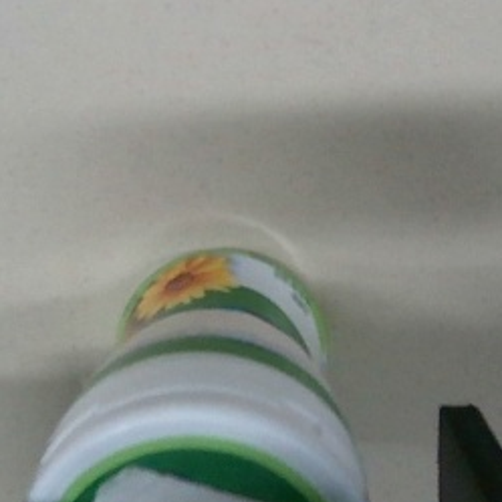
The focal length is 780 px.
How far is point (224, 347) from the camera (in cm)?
13.0
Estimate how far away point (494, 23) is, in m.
0.184
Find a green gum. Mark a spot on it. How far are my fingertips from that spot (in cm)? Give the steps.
Where the fingertips would meet: at (214, 413), depth: about 15.5 cm
Green gum: at (204, 488), depth: about 11.1 cm
Forward = object depth - fingertip depth = 11.1 - 15.5 = -4.4 cm
Right of the fingertips: about 0.1 cm
Down from the fingertips: about -0.4 cm
Total distance = sqrt(forward^2 + right^2 + down^2) = sqrt((-4.4)^2 + 0.1^2 + (-0.4)^2) = 4.4 cm
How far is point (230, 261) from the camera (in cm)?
18.5
